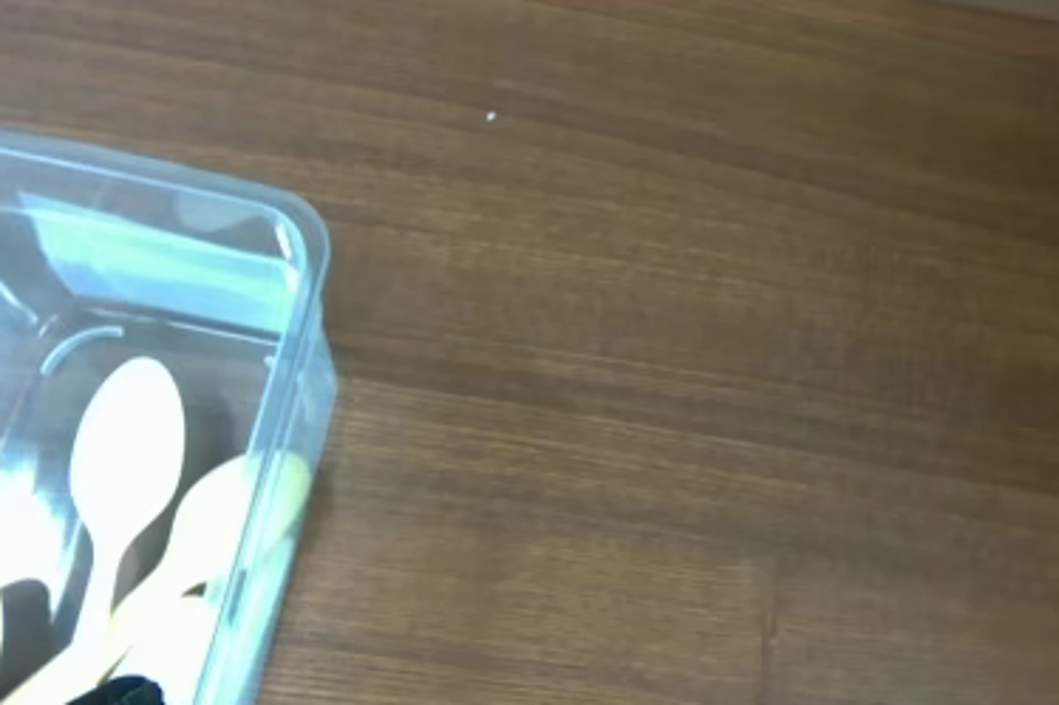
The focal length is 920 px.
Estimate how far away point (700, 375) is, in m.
0.37
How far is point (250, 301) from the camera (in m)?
0.32
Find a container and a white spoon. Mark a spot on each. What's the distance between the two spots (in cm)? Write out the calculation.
Container: at (63, 256), depth ≈ 31.1 cm
White spoon: at (131, 426), depth ≈ 31.5 cm
Offset in the image plane ≈ 6.2 cm
Depth offset = 31.5 - 31.1 = 0.4 cm
Total distance = √(offset in the image plane² + depth offset²) = √(6.2² + 0.4²) = 6.2 cm
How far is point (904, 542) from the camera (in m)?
0.36
